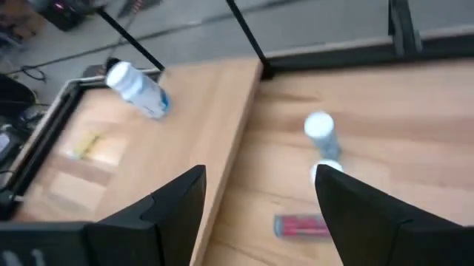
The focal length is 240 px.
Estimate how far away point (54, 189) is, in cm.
51.7
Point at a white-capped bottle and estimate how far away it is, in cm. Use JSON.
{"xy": [321, 133], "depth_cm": 21.8}
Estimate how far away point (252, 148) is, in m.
0.320
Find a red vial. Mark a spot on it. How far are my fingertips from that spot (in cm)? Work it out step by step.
Where the fingertips would meet: at (264, 174), depth ≈ 10.9 cm
Red vial: at (304, 226), depth ≈ 23.1 cm
Ahead = object depth - fingertip depth = 23.1 - 10.9 = 12.2 cm
Right of the fingertips ≈ 5.0 cm
Down from the fingertips ≈ 7.1 cm
Total distance = sqrt(ahead^2 + right^2 + down^2) = sqrt(12.2^2 + 5.0^2 + 7.1^2) = 15.0 cm
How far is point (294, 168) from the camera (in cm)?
27.9
